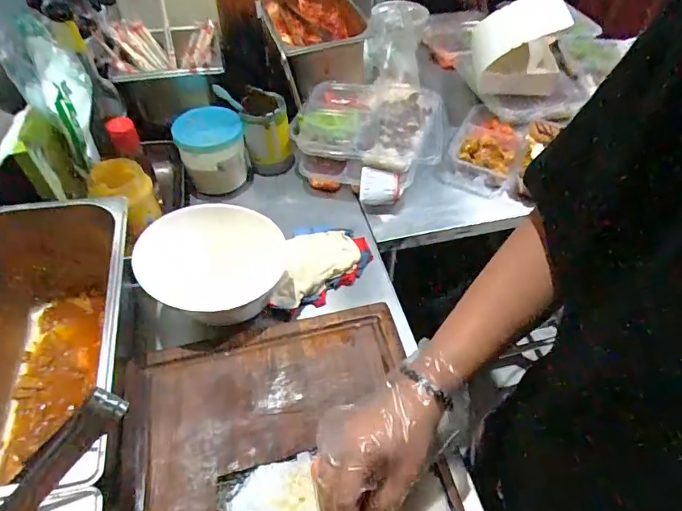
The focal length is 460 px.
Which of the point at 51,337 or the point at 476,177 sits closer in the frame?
the point at 51,337

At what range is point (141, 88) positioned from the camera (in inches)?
27.28

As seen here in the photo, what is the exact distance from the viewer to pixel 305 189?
73.8 centimetres

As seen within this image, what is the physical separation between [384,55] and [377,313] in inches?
23.50

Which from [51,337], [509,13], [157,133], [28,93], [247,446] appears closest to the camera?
[247,446]

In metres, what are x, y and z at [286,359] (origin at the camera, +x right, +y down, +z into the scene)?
(-0.060, 0.116, 0.507)

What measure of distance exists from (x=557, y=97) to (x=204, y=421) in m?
0.821

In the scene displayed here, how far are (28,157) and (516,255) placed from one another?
52.3 centimetres

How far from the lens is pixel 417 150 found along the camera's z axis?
0.713 metres

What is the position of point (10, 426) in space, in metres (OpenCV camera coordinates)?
(-0.349, 0.181, 0.483)

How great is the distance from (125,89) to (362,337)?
51.6 centimetres

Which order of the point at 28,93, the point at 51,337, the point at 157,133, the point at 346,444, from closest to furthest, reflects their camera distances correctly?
the point at 346,444, the point at 28,93, the point at 51,337, the point at 157,133

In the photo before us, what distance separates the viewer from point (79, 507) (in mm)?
324

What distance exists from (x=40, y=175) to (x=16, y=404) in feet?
0.834

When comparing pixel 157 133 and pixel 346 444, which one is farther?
pixel 157 133

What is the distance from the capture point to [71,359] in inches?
21.48

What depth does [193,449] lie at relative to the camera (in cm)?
45.3

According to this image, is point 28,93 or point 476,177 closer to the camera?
point 28,93

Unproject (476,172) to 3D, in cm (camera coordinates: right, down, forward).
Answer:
(22.7, -13.9, 76.6)

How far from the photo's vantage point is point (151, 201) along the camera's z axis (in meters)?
0.603

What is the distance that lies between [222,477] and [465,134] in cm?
65.4

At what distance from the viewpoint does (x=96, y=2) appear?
0.801 m

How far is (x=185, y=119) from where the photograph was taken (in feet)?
2.267
